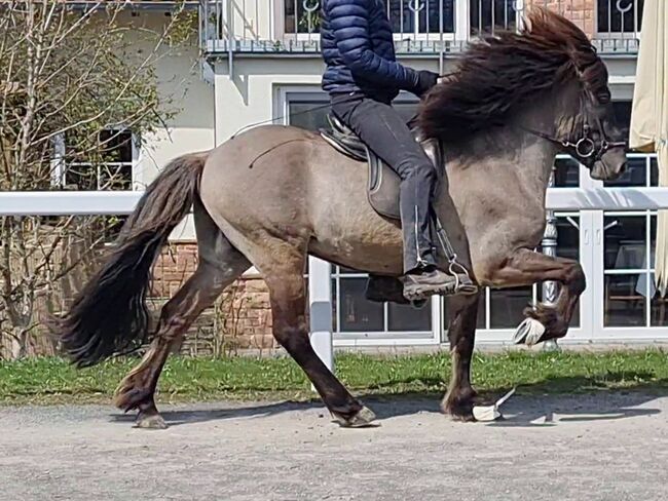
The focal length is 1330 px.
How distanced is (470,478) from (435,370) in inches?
148

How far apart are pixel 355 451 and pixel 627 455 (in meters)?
1.39

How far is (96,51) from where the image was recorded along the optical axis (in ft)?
43.5

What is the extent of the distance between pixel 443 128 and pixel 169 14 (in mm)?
7669

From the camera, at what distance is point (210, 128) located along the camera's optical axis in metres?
14.8

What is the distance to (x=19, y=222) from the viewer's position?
1311 cm

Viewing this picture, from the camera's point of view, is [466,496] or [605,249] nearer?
[466,496]

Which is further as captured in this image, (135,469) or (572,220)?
(572,220)

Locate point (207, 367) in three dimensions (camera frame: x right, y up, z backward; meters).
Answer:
(-0.98, -0.90, -10.20)

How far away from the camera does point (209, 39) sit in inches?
526

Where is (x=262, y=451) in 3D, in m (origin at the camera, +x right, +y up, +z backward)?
(-0.37, -1.04, -6.88)

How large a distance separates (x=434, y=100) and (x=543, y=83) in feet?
2.13

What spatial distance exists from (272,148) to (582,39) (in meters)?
1.93

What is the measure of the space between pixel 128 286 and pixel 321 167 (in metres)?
1.37

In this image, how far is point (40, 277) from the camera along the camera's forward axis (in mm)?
13242

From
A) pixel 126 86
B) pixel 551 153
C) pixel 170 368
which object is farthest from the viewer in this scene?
pixel 126 86

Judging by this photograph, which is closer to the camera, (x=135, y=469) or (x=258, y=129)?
(x=135, y=469)

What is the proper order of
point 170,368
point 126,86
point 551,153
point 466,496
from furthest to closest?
point 126,86, point 170,368, point 551,153, point 466,496

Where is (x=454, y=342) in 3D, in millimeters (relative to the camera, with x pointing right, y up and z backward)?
(727, -554, -7980)

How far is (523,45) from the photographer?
776 centimetres

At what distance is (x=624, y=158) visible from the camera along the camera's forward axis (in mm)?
7836

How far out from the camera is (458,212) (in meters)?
7.55

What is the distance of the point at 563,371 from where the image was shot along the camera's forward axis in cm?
990
